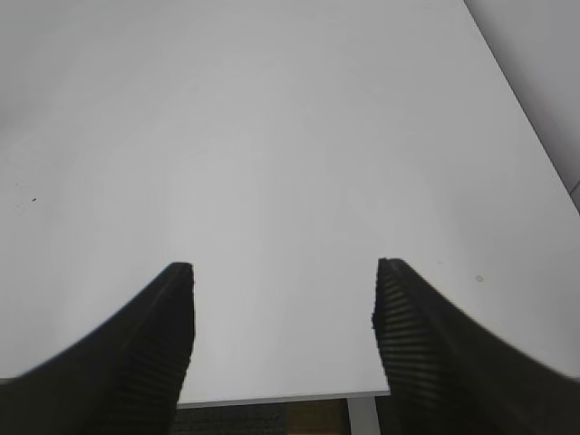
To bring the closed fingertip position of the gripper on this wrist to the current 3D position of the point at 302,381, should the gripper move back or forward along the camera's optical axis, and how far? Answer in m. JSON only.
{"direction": "forward", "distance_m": 0.221}

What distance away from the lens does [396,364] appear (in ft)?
0.343

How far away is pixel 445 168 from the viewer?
0.474 meters

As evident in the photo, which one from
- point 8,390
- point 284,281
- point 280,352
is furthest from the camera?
point 284,281

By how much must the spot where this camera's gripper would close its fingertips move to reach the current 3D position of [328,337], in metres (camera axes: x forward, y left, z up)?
(0.242, -0.031, -0.086)

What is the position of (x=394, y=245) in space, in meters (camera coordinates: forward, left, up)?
(0.416, -0.096, -0.042)

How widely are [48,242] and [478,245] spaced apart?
1.288ft

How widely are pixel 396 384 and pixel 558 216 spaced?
1.352 feet

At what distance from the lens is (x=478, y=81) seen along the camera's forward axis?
561 millimetres

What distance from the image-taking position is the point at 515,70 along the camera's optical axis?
58.9 cm

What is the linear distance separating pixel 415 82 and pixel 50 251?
1.460 feet

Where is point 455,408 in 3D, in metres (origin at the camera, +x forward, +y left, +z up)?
(0.072, -0.026, -0.033)

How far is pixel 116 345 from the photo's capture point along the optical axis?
0.258 ft

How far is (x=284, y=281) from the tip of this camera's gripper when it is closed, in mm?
273

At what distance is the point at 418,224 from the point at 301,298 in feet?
0.454

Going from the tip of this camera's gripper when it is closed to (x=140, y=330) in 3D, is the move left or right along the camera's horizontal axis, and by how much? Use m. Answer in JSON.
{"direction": "left", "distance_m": 0.027}

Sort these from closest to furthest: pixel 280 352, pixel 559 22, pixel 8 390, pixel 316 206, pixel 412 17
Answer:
pixel 8 390, pixel 280 352, pixel 316 206, pixel 559 22, pixel 412 17

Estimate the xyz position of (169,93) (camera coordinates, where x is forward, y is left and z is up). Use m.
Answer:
(0.526, 0.145, 0.126)

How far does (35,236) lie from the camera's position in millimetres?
404

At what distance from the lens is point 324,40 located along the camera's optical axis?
0.602 m

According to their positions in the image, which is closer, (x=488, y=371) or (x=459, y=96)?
(x=488, y=371)

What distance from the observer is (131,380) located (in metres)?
0.075

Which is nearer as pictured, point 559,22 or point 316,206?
point 316,206

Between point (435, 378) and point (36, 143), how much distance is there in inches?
19.40

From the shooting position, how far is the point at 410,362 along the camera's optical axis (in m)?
0.095

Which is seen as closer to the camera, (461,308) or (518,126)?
(461,308)

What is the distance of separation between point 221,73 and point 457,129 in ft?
0.948
